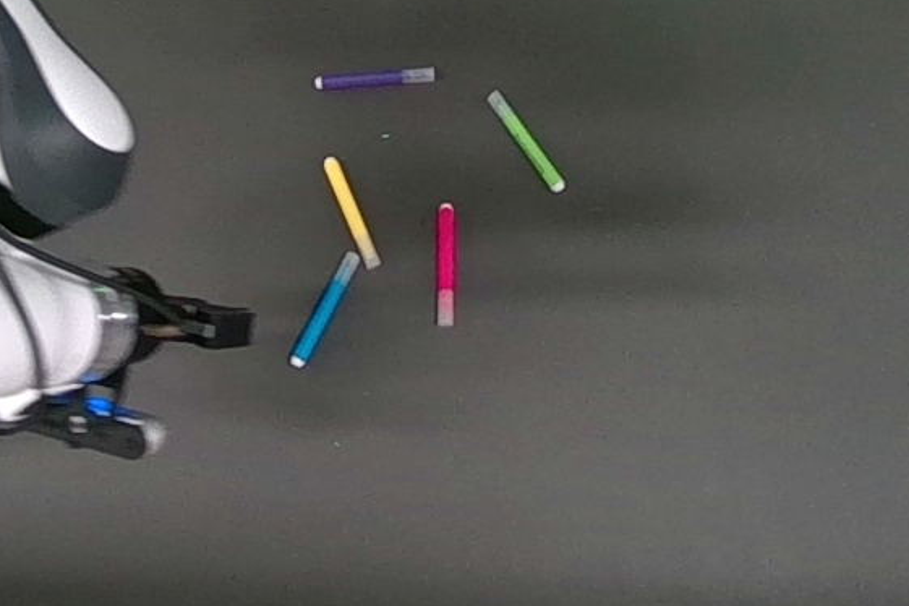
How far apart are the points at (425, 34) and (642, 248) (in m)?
0.338
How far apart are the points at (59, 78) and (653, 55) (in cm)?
79.1
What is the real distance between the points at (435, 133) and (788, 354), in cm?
42.2
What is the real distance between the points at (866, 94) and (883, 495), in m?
0.431
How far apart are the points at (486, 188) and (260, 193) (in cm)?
24.3
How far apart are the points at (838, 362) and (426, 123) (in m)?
0.480
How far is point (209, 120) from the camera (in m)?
1.174
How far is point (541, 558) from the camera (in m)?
0.995
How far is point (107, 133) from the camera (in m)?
0.604
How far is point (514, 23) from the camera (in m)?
1.196
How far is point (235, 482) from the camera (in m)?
1.033
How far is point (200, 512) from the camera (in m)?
1.026
